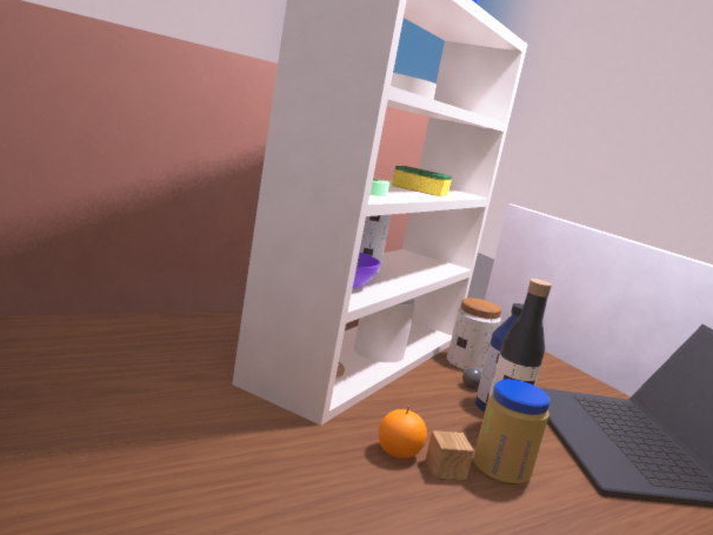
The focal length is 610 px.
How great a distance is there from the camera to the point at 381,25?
698 mm

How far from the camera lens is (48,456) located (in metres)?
0.653

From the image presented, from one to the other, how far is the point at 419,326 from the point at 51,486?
76.7cm

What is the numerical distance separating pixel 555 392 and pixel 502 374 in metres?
0.240

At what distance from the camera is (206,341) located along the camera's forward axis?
3.331 feet

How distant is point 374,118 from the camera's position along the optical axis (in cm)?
71.6

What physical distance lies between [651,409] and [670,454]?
0.139m

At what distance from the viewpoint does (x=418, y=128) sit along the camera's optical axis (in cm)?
143.1

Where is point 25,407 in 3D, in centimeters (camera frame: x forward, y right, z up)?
(73.7, -38.7, -16.5)

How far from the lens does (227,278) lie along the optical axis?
1292 mm

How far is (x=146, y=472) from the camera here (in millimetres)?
654

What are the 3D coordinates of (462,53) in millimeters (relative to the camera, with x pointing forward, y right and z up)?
(1139, 201, 402)

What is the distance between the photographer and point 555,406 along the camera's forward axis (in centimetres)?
97.2

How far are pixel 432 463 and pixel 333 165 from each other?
1.273ft

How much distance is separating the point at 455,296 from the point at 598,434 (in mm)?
401

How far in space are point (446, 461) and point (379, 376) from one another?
25.3cm

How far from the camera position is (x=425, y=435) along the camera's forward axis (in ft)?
2.467

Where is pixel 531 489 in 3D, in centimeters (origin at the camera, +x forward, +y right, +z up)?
(73.9, 21.8, -27.8)
